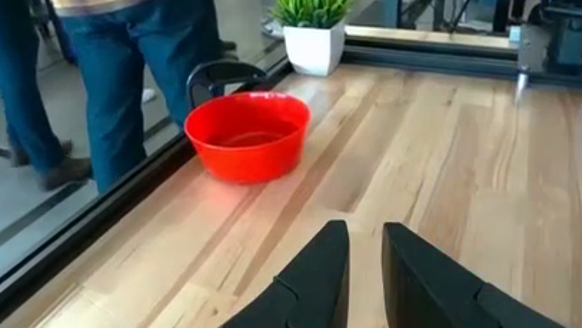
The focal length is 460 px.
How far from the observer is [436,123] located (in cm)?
52.2

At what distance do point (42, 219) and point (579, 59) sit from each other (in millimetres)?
1852

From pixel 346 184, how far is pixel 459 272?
0.36 m

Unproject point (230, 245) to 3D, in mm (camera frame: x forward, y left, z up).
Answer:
(371, 46, -64)

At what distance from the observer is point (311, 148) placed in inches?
19.45

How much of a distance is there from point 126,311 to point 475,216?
276mm

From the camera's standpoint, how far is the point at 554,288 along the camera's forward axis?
11.86 inches

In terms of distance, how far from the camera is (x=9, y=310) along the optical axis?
331mm

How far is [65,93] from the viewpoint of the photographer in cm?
279.1

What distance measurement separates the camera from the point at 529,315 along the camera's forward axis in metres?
0.06

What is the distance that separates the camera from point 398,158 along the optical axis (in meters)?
0.46

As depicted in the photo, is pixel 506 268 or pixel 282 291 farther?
pixel 506 268

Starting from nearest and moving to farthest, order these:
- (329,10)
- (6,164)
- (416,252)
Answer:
(416,252) < (329,10) < (6,164)

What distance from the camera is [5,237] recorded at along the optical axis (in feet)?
5.75

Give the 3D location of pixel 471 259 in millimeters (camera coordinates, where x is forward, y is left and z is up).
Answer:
(333, -134, -71)

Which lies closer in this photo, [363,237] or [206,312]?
[206,312]

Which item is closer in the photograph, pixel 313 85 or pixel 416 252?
pixel 416 252

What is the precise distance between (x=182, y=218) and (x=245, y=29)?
10.161 ft

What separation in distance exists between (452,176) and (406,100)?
17.4 cm

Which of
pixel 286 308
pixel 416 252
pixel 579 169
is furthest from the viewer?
pixel 579 169

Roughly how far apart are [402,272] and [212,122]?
424 millimetres

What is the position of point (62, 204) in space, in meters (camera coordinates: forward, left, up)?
(1.899, 0.897, -0.158)

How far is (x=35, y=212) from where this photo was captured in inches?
73.52
